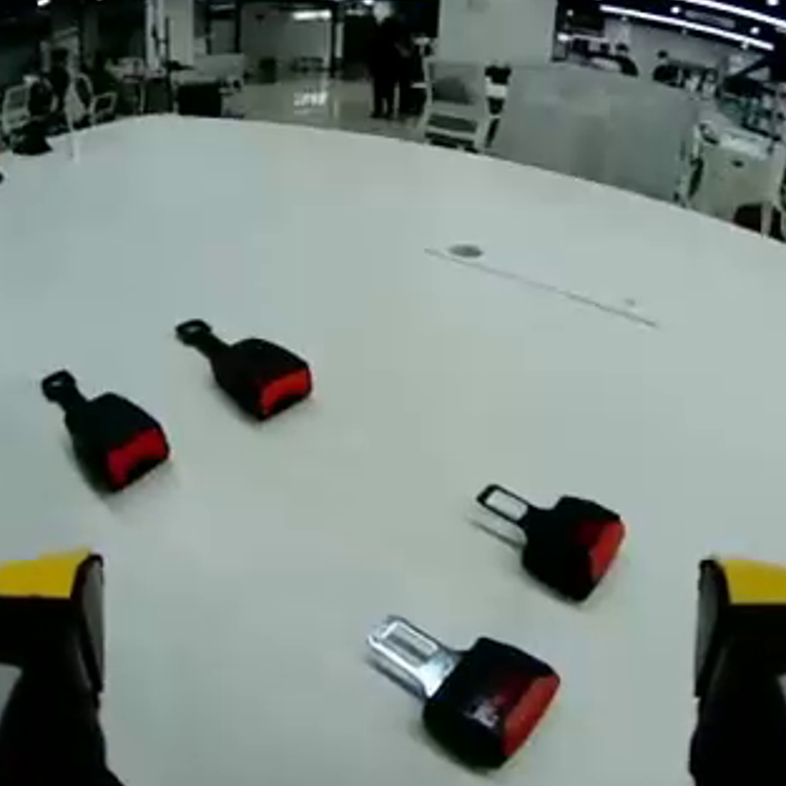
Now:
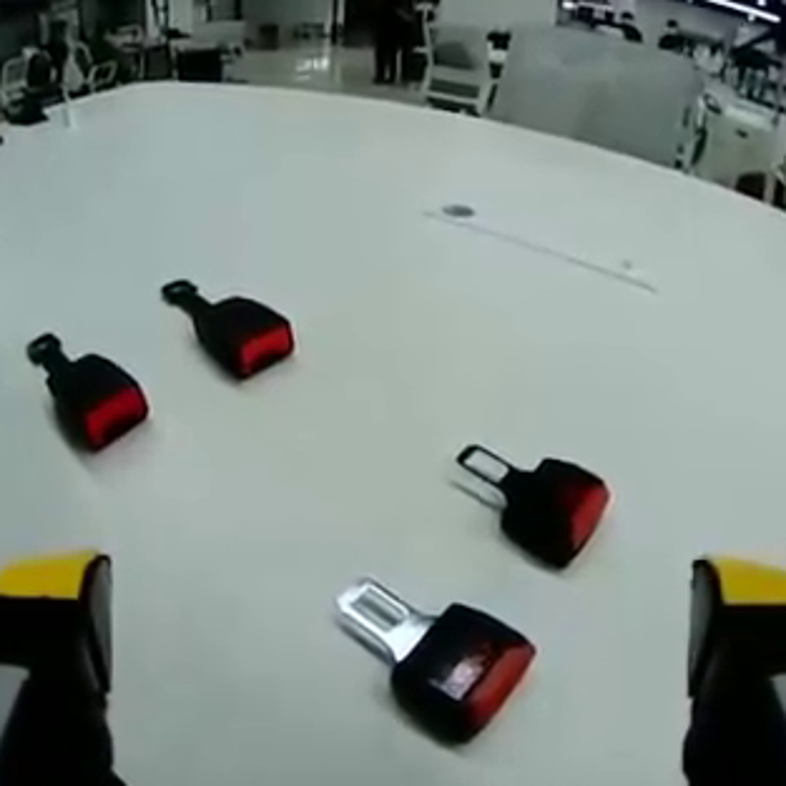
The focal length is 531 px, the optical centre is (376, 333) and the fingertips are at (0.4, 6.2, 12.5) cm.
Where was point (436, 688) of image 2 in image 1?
[469, 719]
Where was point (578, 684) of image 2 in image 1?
[598, 711]
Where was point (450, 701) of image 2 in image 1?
[484, 730]
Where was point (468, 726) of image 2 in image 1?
[499, 754]
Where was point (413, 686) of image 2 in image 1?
[445, 718]
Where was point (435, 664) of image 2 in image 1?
[466, 696]
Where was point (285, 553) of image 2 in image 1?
[311, 592]
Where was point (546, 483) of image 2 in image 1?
[564, 520]
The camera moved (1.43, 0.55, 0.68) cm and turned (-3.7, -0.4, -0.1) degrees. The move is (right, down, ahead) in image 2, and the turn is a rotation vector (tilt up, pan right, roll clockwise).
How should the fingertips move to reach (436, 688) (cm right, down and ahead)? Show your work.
In image 1: (469, 719)
Lens distortion: too large to triangulate
Depth by eye ≈ 17.4 cm
Right of the camera ≈ 2.3 cm
Down from the camera ≈ 14.0 cm
Offset = (right, down, depth) - fingertips = (2.3, 14.0, 17.4) - (0.4, 6.2, 12.5) = (1.9, 7.8, 4.9) cm
Would the fingertips close on that exact spot? no
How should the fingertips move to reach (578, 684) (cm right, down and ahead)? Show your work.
In image 1: (598, 711)
Lens distortion: too large to triangulate
Depth by eye ≈ 19.3 cm
Right of the camera ≈ 9.3 cm
Down from the camera ≈ 16.2 cm
Offset = (right, down, depth) - fingertips = (9.3, 16.2, 19.3) - (0.4, 6.2, 12.5) = (8.9, 10.0, 6.8) cm
Would the fingertips close on that exact spot? no
